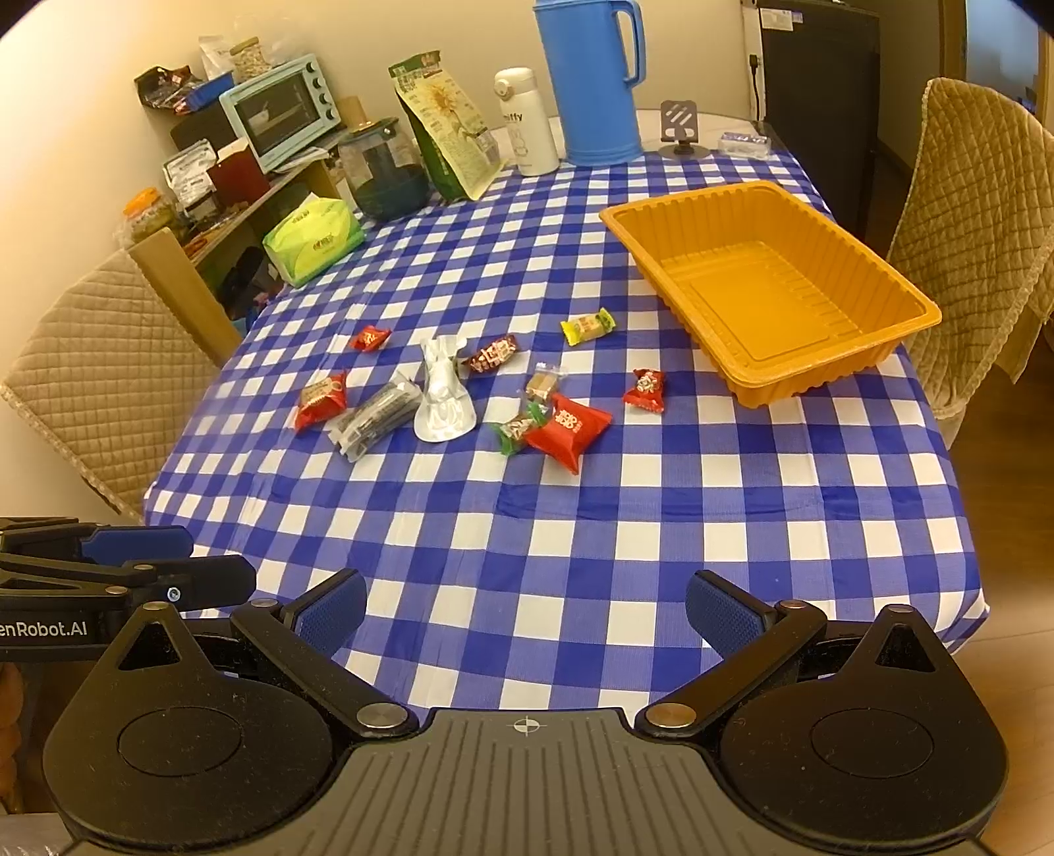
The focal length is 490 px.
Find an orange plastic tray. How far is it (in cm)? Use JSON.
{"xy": [792, 307], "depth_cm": 40.7}
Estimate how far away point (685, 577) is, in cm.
28.8
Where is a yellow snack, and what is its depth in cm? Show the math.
Location: (583, 328)
Edges: (564, 335), (612, 318)
Size in the image = √((612 − 564)² + (335 − 318)²) = 51 px
Actual size ≈ 4.7 cm
Distance = focal length × actual size / size in the image = 490 × 4.7 / 51 = 45.2 cm
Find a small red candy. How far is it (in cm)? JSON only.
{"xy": [576, 423], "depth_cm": 35.0}
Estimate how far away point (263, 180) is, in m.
0.999
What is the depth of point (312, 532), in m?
0.373
